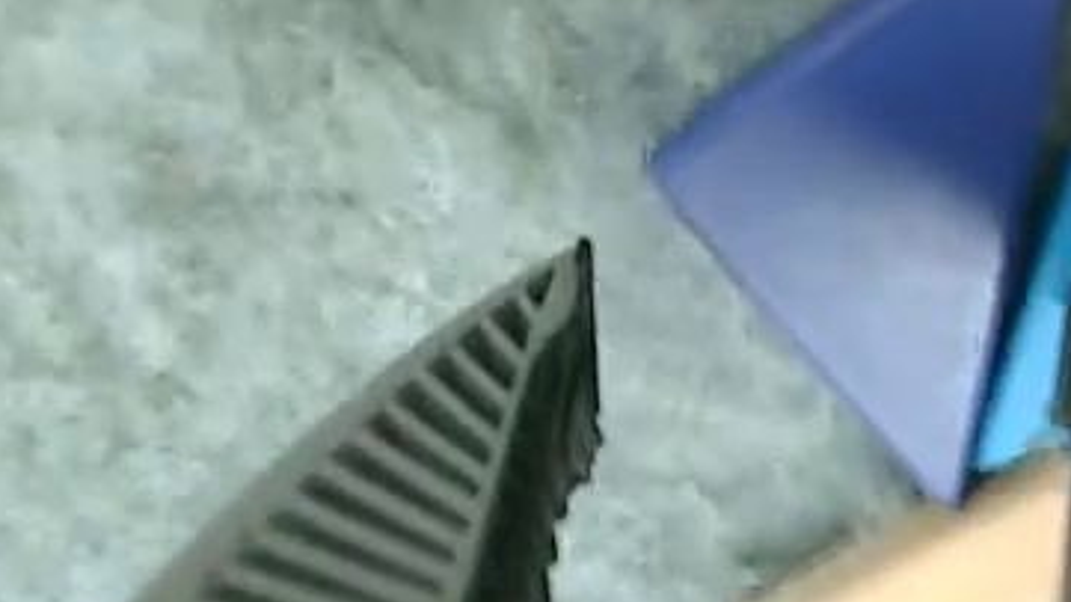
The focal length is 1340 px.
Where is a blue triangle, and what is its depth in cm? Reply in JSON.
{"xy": [855, 176], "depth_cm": 12.0}
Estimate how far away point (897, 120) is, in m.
0.12
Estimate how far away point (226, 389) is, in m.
0.14
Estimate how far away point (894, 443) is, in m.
0.13
